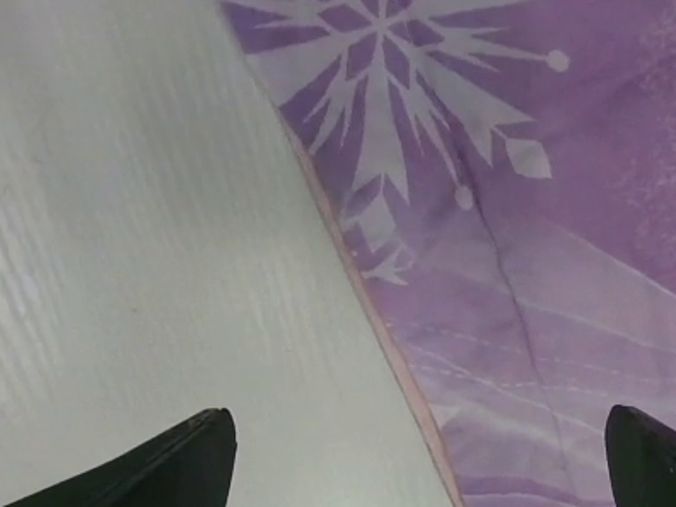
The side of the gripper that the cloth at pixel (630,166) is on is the right.
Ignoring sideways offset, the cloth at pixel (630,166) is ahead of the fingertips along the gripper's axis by 11.0 cm.
